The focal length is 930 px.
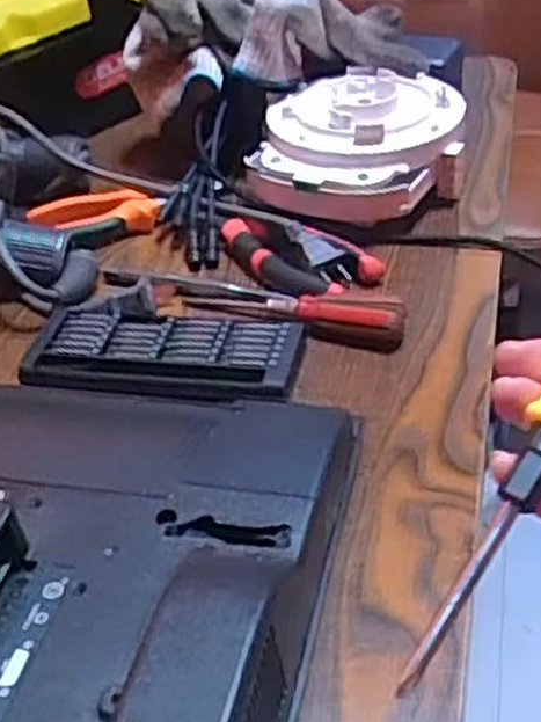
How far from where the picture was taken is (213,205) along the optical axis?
649 mm

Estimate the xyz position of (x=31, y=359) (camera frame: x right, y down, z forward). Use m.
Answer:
(-0.137, -0.001, 0.534)

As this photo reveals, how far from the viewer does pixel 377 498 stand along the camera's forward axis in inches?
17.56

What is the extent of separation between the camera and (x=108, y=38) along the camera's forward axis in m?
0.748

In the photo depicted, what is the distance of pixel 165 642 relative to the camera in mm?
310

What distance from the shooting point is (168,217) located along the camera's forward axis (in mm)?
648

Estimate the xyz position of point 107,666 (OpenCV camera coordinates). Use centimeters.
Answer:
(-5.8, 10.9, 33.1)

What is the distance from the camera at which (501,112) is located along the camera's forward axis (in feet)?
2.471

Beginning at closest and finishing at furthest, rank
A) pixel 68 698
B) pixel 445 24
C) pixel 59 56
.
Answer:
1. pixel 68 698
2. pixel 59 56
3. pixel 445 24

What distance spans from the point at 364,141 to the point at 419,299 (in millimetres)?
119

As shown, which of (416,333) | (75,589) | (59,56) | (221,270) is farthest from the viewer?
(59,56)

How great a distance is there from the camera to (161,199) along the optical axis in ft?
2.157

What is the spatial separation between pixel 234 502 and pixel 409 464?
11.4cm

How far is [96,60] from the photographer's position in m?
0.755

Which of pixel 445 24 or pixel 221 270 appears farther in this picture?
pixel 445 24

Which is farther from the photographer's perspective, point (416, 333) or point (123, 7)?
point (123, 7)

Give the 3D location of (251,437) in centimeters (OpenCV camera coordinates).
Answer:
(-0.8, 3.5, 42.7)

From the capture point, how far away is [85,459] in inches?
16.79

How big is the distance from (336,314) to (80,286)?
0.574 feet

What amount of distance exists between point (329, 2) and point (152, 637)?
50.0cm

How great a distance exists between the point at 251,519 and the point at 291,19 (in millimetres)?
416

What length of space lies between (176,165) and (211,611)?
20.68 inches

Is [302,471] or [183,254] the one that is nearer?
[302,471]
